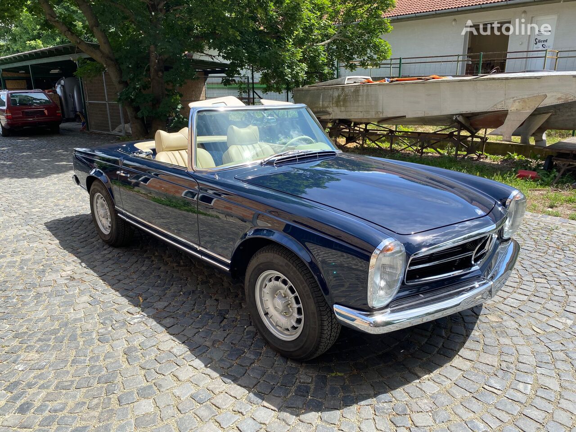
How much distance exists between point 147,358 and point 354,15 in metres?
15.5

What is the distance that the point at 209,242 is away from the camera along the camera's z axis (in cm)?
345

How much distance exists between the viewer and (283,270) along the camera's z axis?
2.77 meters

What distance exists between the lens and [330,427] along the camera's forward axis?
7.93 ft

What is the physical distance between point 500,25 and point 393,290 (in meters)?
19.9

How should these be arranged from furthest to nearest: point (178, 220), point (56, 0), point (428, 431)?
point (56, 0)
point (178, 220)
point (428, 431)

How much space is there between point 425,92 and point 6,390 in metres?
9.25

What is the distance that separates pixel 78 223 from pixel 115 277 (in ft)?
7.27

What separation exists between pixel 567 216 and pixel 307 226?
17.5ft

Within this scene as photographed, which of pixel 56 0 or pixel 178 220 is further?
pixel 56 0

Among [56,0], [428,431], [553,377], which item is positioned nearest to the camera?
[428,431]

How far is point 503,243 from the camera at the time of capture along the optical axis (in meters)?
3.27

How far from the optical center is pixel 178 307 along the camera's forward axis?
3.76m

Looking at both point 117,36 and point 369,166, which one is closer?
point 369,166

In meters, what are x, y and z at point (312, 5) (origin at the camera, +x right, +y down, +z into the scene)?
(0.81, -6.98, 14.21)

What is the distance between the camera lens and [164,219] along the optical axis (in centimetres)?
395

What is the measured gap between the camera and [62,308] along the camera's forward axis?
3779mm

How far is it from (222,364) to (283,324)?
0.51m

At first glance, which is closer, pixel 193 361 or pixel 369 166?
pixel 193 361

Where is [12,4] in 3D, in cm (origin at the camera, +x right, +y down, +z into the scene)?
(-883, -679, 1374)

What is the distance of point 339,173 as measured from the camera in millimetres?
3531

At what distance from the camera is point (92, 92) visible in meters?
17.7

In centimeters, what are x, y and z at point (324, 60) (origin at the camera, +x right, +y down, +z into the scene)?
(123, -528, 1459)
